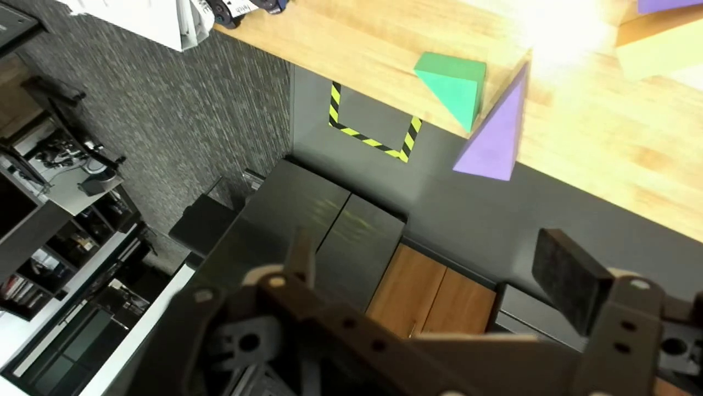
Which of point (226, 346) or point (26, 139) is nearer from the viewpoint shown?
point (226, 346)

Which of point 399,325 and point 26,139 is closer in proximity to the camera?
point 399,325

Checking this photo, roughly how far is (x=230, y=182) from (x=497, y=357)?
11.559 ft

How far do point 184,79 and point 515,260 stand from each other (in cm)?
234.5

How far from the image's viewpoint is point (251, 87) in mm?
2303

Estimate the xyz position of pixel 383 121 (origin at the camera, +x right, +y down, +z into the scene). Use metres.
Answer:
(0.159, -0.385, 2.025)

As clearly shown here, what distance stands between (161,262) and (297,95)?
579.4cm

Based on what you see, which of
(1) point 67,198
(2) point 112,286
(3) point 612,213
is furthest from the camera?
(2) point 112,286

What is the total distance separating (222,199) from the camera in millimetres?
3797

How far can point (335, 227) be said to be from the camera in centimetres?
252.7

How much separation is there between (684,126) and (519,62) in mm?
169

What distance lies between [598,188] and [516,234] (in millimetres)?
1830

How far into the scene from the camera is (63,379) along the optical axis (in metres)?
5.349

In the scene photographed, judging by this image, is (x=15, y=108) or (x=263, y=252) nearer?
(x=263, y=252)

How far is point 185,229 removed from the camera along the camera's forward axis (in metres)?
3.100

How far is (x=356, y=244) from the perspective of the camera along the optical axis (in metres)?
2.519

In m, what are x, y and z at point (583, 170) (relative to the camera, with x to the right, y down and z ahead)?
(0.282, -0.033, 0.490)

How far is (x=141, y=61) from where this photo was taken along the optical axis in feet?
8.699

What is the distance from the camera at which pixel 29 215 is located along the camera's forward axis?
162.33 inches

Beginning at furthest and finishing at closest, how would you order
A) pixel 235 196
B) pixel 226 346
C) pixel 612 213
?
pixel 235 196 > pixel 612 213 > pixel 226 346

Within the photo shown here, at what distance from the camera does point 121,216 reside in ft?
17.900

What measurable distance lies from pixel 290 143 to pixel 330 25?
2081 millimetres

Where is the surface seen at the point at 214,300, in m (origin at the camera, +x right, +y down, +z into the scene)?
(-0.035, 0.026, 0.104)
